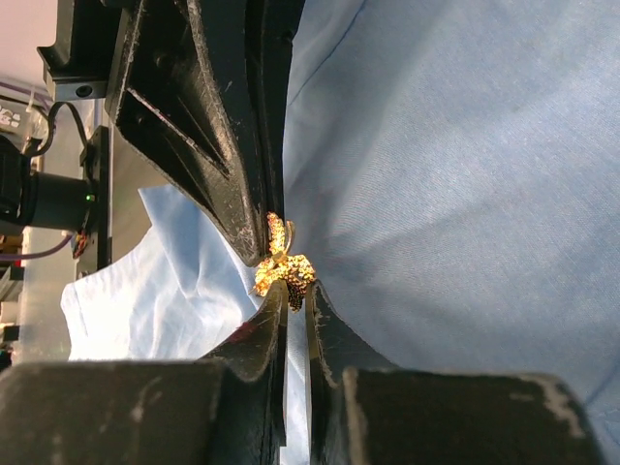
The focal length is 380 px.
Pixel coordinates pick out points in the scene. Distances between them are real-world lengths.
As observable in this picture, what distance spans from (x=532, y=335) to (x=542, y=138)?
5.8 centimetres

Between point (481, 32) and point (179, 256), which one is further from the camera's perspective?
point (179, 256)

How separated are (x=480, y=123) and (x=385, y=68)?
2.00 inches

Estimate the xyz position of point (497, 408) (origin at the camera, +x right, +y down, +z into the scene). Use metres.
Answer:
(0.016, 0.015, 0.032)

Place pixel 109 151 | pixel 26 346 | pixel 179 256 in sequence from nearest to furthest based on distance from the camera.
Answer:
pixel 179 256, pixel 109 151, pixel 26 346

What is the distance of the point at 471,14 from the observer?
131 millimetres

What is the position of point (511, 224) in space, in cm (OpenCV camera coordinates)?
(6.2, -0.4, 11.6)

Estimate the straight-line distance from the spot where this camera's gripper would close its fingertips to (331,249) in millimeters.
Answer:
27

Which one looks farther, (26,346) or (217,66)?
(26,346)

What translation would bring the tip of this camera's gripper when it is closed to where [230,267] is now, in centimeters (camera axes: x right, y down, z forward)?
(-4.3, -0.1, 7.4)

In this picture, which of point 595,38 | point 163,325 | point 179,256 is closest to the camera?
point 595,38

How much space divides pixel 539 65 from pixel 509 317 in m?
0.077

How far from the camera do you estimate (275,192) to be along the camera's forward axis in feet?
0.471

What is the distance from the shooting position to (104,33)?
135 millimetres

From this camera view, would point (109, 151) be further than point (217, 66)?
Yes

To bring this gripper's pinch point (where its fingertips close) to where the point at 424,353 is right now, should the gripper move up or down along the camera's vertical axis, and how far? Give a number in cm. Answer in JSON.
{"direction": "down", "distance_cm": 2.1}

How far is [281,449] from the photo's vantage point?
6.6cm

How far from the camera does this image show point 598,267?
9.9 cm

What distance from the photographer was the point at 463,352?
0.402 feet

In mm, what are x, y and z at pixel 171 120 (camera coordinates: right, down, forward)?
(-51, -43, 139)

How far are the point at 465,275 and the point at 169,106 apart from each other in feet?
0.400

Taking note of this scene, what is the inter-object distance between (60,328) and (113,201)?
233 mm

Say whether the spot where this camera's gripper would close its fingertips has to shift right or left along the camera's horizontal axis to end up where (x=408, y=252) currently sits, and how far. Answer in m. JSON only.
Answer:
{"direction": "right", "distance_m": 0.040}

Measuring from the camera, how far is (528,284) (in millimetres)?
111

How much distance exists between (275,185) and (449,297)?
73mm

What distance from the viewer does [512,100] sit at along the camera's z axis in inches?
4.67

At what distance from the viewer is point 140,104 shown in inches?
5.69
